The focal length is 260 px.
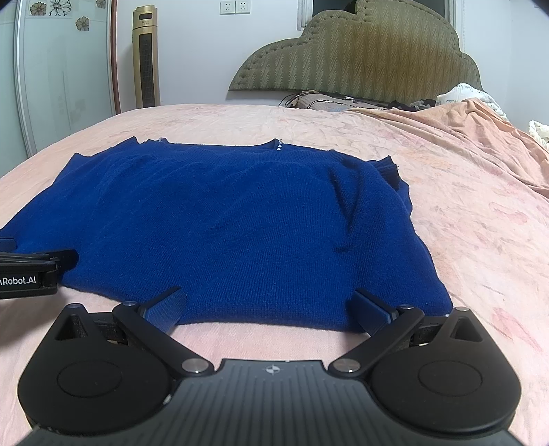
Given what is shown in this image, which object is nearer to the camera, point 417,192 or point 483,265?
point 483,265

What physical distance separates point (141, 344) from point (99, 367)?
1.9cm

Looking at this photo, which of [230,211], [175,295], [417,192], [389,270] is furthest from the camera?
[417,192]

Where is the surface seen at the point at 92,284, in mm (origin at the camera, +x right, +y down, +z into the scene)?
(-123, 40, 139)

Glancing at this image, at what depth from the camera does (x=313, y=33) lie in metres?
1.163

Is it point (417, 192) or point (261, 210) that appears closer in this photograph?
point (261, 210)

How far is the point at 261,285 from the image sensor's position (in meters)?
0.150

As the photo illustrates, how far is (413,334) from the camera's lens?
76mm

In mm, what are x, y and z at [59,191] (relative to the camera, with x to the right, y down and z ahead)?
(-261, -41, 230)

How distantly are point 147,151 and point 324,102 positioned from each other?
93.4cm

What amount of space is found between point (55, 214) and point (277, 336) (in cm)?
25.4

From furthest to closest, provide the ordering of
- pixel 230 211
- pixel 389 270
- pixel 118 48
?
pixel 118 48, pixel 230 211, pixel 389 270

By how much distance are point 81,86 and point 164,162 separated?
1257 mm

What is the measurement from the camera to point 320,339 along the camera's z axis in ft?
0.423

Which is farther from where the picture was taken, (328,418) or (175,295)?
(175,295)

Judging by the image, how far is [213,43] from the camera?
1.190 m

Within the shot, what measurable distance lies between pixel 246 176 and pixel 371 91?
4.949ft

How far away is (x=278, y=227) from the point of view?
0.190 metres

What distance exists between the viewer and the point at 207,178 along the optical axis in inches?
9.00

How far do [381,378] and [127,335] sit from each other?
0.253 ft

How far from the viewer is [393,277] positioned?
5.91 inches

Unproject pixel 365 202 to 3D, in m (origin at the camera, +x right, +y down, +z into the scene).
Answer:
(0.073, -0.017, 0.201)

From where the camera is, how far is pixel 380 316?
9.5cm
